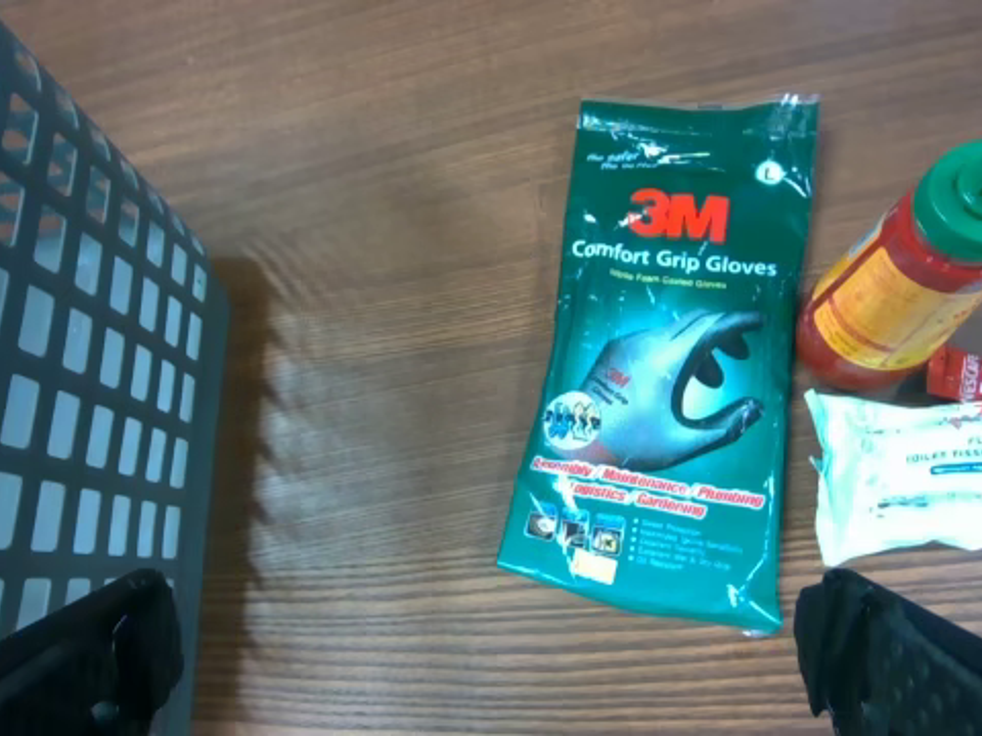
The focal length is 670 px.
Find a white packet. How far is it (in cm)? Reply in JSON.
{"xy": [972, 477], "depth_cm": 29.6}
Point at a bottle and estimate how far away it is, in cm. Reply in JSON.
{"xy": [895, 297], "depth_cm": 26.0}
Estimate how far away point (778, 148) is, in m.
0.379
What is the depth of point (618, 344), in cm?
36.3
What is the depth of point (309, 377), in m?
0.411
